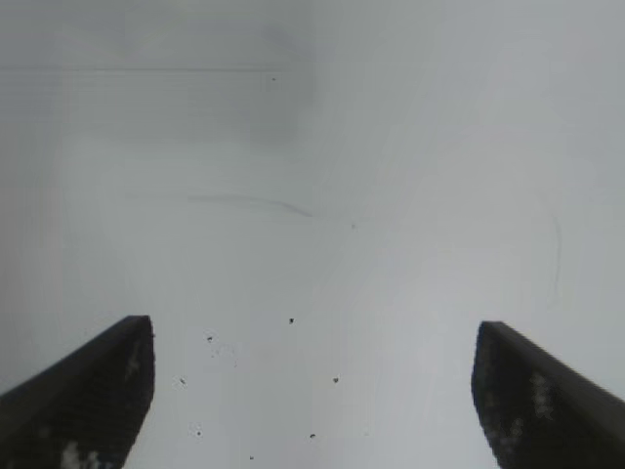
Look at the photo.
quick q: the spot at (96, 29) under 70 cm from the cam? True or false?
True
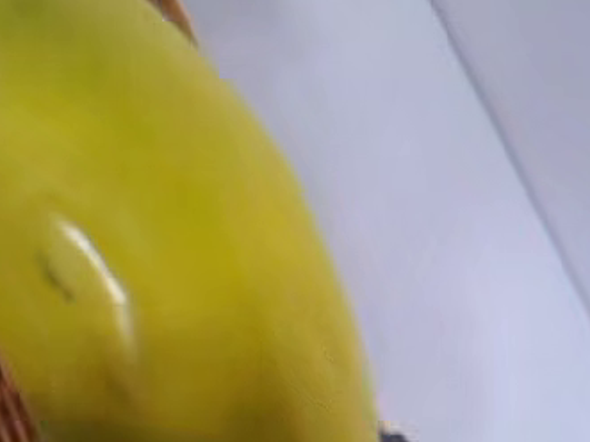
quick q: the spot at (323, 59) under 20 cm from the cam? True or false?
False
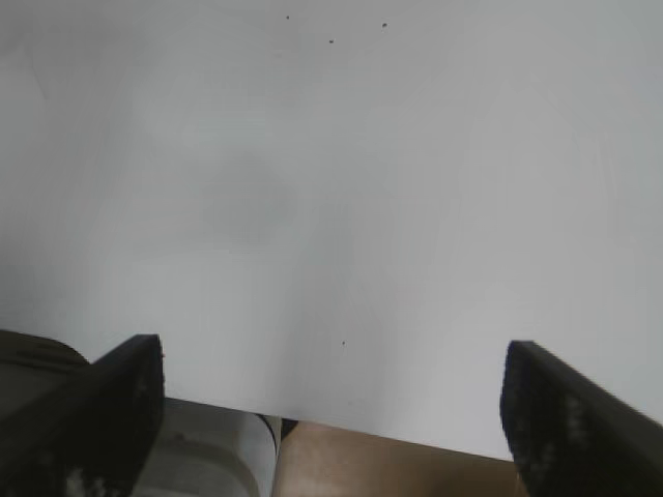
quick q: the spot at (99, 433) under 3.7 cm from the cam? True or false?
False
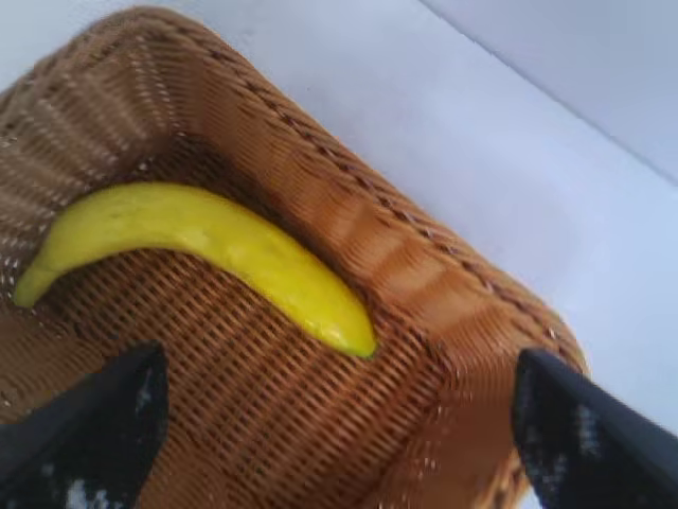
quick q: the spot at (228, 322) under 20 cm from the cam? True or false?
False
